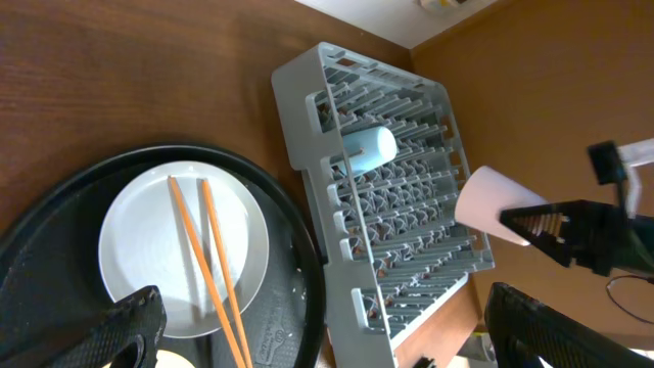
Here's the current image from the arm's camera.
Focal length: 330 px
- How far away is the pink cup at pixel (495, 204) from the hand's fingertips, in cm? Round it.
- 35 centimetres
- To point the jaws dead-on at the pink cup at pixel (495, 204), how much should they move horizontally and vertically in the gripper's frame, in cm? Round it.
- right by 20 centimetres; down by 12 centimetres
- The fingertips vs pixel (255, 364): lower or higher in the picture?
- higher
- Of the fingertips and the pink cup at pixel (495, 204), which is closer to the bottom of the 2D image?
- the fingertips
